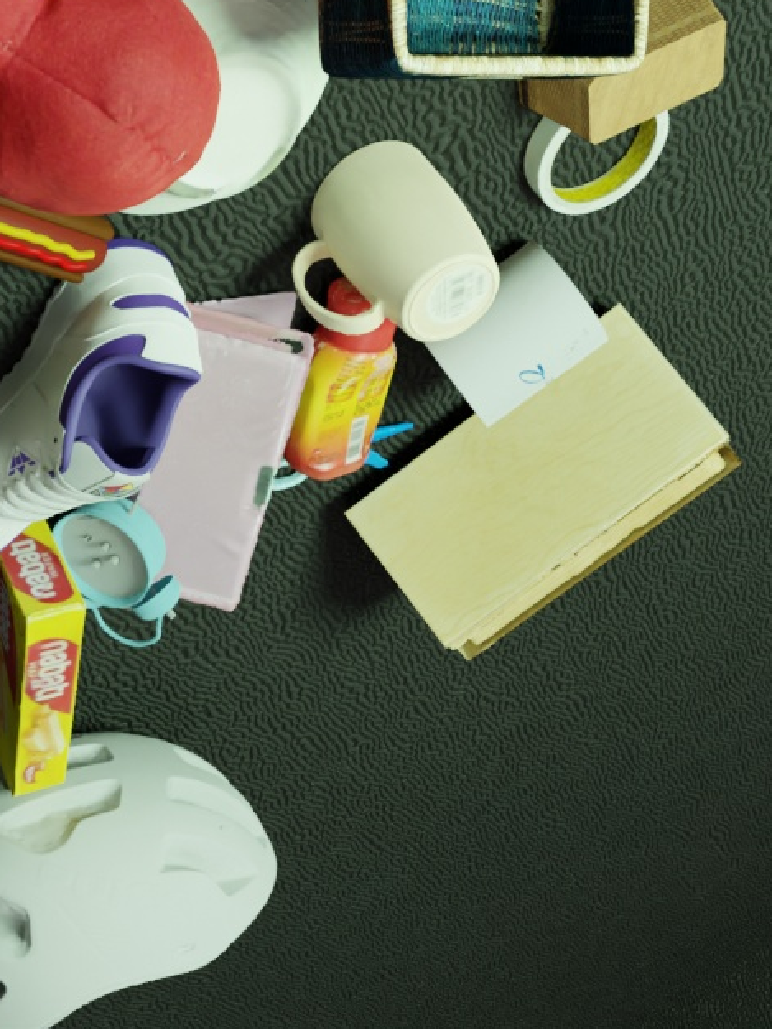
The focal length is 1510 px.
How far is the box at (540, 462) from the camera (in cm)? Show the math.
Endpoints: (403, 594), (685, 382)
Physical span ≈ 26.2 cm
Apparent span = √((685 - 403)² + (594 - 382)²) = 353 px
Depth = focal length · physical span / apparent span = 1510 · 26.2 / 353 = 112.1 cm
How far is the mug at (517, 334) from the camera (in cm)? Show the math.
Endpoints: (448, 379), (575, 285)
Physical span ≈ 10.6 cm
Apparent span = √((575 - 448)² + (379 - 285)²) = 158 px
Depth = focal length · physical span / apparent span = 1510 · 10.6 / 158 = 101.3 cm
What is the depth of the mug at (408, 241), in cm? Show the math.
Endpoints: (292, 264), (498, 264)
Physical span ≈ 12.1 cm
Apparent span = 498 - 292 = 206 px
Depth = focal length · physical span / apparent span = 1510 · 12.1 / 206 = 88.7 cm
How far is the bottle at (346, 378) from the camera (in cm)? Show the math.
Endpoints: (359, 291), (312, 480)
Physical span ≈ 12.6 cm
Apparent span = √((359 - 312)² + (480 - 291)²) = 195 px
Depth = focal length · physical span / apparent span = 1510 · 12.6 / 195 = 97.6 cm
